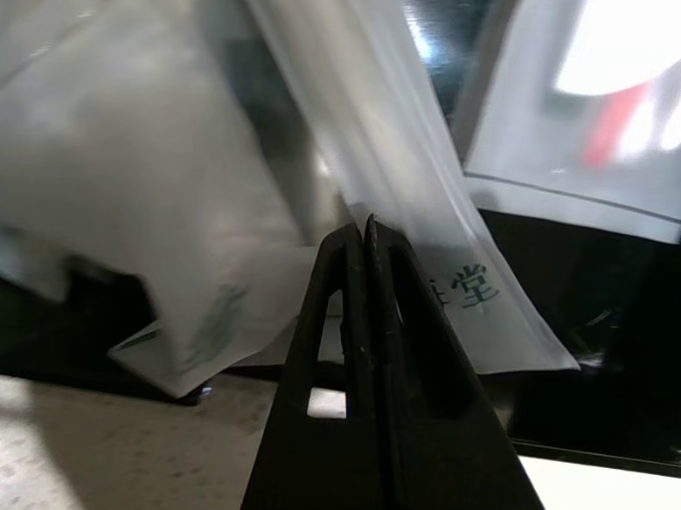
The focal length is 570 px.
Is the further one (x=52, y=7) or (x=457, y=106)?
(x=457, y=106)

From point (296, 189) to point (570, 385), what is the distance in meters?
0.10

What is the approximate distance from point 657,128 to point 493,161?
0.134 feet

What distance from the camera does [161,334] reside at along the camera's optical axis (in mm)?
134

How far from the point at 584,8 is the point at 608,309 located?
0.278 feet

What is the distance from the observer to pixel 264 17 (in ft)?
0.41

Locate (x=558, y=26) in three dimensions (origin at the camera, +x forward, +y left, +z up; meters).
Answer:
(0.132, -0.049, 0.052)

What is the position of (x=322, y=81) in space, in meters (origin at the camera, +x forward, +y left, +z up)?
(0.128, 0.004, 0.039)

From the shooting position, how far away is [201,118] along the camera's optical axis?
13.1 cm

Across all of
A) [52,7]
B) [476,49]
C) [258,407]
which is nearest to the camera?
[52,7]

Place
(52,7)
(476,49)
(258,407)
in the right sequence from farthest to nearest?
(258,407) → (476,49) → (52,7)

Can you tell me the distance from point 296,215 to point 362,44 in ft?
0.14

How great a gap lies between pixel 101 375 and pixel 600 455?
0.388 feet

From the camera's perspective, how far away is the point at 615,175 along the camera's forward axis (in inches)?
5.72

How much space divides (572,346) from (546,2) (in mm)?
98

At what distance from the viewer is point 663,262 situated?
0.529ft

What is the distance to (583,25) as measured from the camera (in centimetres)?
13.2

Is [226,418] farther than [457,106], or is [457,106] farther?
[226,418]

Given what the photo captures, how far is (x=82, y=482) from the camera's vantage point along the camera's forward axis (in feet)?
0.62

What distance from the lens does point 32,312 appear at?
0.433 feet

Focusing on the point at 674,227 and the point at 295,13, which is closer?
the point at 295,13

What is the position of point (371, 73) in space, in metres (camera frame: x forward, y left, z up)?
(0.127, -0.007, 0.040)

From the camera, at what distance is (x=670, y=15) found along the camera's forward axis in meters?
0.13
